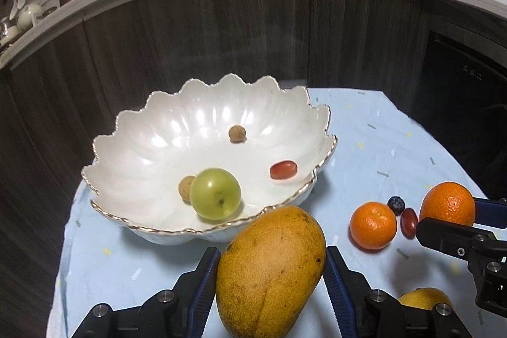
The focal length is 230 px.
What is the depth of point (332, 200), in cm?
24.7
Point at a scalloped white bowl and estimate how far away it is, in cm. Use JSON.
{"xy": [129, 146], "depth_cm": 26.9}
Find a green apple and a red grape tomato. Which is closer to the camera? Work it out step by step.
Green apple: at (216, 193), depth ~ 19.7 cm
Red grape tomato: at (283, 169), depth ~ 25.1 cm
Depths: 19.7 < 25.1
Answer: green apple
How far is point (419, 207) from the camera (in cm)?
23.2
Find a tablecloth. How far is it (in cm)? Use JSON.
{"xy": [384, 146], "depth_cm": 30.8}
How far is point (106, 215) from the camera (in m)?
0.156
